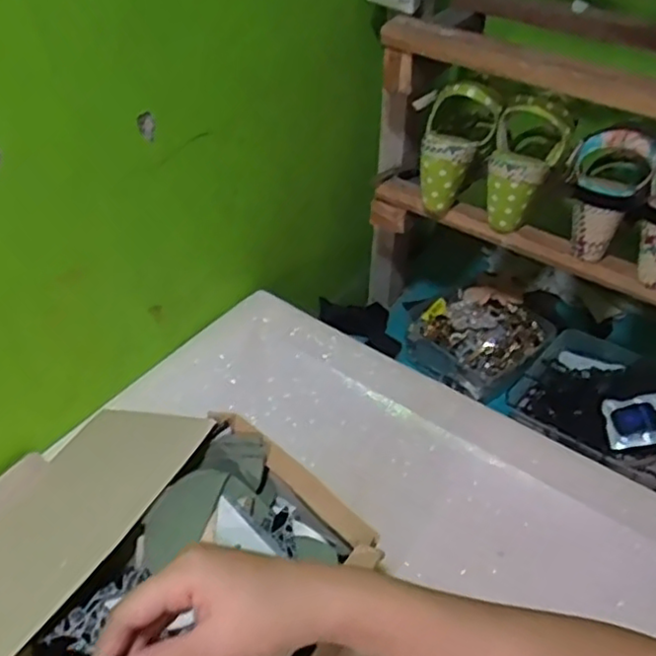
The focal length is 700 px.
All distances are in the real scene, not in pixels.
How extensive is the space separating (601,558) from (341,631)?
36.2cm

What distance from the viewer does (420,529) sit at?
25.45 inches

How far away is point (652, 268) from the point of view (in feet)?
2.295

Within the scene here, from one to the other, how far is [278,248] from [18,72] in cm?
46.7

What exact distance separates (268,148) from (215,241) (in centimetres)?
16.3

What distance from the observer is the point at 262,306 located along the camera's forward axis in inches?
33.14

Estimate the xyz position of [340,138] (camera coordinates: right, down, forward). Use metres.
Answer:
(0.017, -0.253, 0.932)

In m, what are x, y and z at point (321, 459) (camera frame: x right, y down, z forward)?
(-0.007, 0.132, 0.701)

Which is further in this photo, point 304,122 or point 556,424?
point 304,122

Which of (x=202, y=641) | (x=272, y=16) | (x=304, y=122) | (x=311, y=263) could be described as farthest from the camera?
(x=311, y=263)

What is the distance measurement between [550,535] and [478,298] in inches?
16.37

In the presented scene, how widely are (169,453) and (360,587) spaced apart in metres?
0.274

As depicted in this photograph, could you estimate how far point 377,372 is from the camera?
76.1 cm

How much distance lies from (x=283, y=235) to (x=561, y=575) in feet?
1.807

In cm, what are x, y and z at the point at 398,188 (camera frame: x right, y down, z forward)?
(8.7, -17.3, 86.8)

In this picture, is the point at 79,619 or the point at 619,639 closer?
the point at 619,639

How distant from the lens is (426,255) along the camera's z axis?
119.1 centimetres

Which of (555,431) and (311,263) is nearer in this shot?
(555,431)

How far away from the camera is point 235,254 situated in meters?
0.858

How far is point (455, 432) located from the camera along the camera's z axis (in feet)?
2.324

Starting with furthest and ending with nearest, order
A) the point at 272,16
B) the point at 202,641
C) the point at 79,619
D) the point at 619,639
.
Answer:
the point at 272,16 > the point at 79,619 > the point at 619,639 > the point at 202,641

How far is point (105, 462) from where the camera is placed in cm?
62.3

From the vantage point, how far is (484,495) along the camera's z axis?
65.7 centimetres
